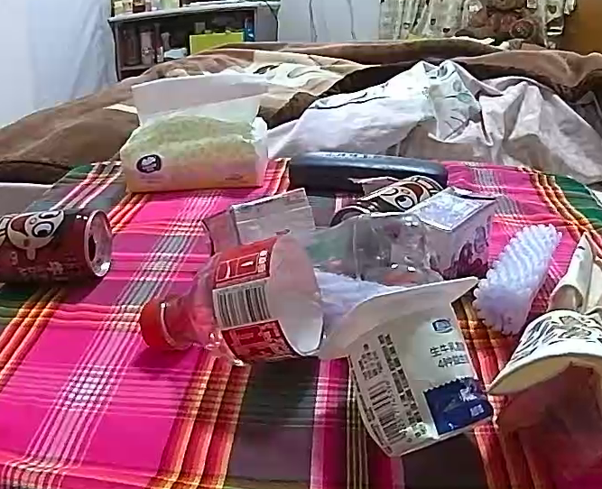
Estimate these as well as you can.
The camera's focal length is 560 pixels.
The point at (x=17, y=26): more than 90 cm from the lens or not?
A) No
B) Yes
B) Yes
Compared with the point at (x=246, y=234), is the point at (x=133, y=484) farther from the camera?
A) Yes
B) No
B) No
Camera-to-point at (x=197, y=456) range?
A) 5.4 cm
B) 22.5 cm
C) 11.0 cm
B) 22.5 cm
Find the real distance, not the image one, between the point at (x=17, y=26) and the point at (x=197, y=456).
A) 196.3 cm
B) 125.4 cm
A) 196.3 cm
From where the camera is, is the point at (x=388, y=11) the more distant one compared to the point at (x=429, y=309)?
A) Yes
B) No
A) Yes
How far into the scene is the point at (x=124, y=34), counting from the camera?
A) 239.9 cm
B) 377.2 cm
A) 239.9 cm
